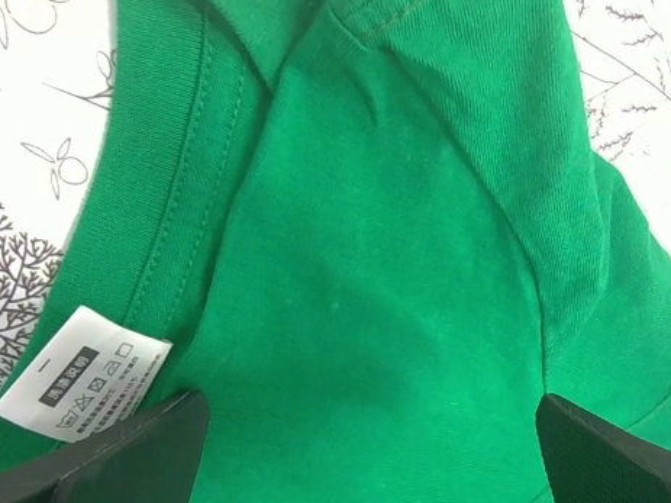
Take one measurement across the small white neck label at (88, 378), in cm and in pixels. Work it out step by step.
True span ≈ 3.1 cm
Opposite edges: (41, 433), (131, 330)
Span in pixels = sqrt((131 - 41)^2 + (433 - 330)^2) = 137 px
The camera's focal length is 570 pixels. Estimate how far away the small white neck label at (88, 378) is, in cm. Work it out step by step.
Distance from the camera = focal length * true span / span in pixels = 570 * 3.1 / 137 = 12.9 cm
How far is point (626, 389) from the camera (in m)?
0.238
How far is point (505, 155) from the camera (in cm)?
15.6
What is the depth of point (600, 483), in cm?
10.7
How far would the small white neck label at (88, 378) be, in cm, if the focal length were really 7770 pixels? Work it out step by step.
Distance from the camera = focal length * true span / span in pixels = 7770 * 3.1 / 137 = 175.8 cm
